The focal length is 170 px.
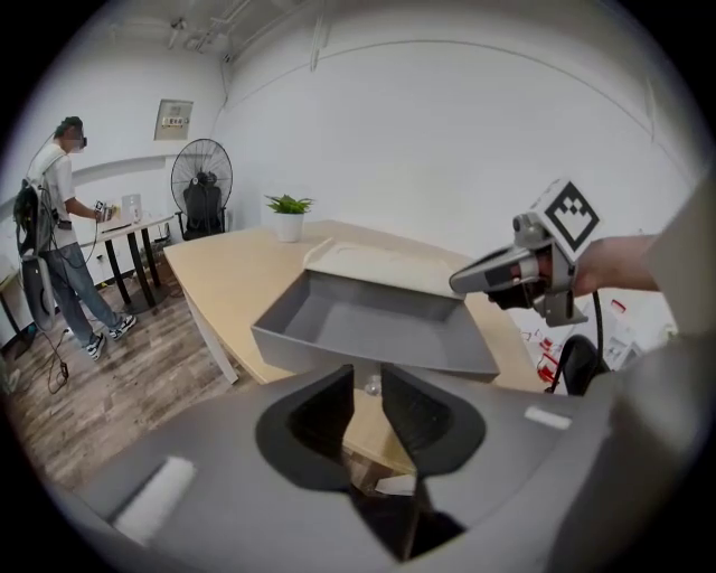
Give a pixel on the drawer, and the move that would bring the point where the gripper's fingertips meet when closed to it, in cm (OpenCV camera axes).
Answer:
[369, 326], offset (0.6, 0.6, 12.7)

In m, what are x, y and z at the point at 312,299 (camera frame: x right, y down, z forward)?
(-0.076, 0.023, 0.265)

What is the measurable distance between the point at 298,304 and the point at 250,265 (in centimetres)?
22.9

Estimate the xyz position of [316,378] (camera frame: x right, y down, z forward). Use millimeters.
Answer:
(-24, 51, 83)

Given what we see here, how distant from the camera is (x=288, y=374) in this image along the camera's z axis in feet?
0.522

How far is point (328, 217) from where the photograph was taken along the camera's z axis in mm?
1204

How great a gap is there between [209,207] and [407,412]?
2.753 m

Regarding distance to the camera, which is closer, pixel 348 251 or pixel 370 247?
pixel 348 251

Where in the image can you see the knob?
[369,384]

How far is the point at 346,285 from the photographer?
0.817 feet

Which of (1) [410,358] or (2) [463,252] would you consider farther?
(2) [463,252]

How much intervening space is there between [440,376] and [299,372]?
138 millimetres

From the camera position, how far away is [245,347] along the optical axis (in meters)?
0.174

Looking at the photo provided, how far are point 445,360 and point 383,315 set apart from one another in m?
0.112

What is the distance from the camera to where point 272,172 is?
1298 millimetres

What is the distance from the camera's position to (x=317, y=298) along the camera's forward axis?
0.879 ft

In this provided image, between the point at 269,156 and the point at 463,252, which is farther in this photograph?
the point at 269,156

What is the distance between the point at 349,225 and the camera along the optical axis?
1.056 m

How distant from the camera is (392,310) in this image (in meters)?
0.260
